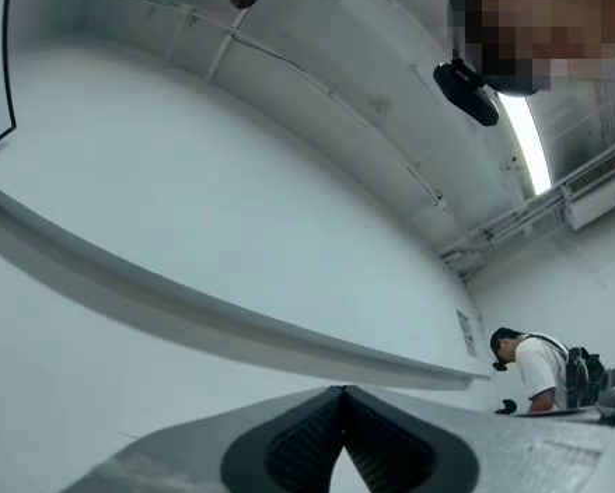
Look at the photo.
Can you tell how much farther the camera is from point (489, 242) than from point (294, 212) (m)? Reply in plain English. That's about 0.980 m.
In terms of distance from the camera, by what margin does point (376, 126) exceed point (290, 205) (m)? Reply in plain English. Roughly 0.614 m farther from the camera.
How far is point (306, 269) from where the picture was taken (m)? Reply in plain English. 0.990 m from the camera.
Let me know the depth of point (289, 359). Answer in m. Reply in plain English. Its depth is about 0.849 m.
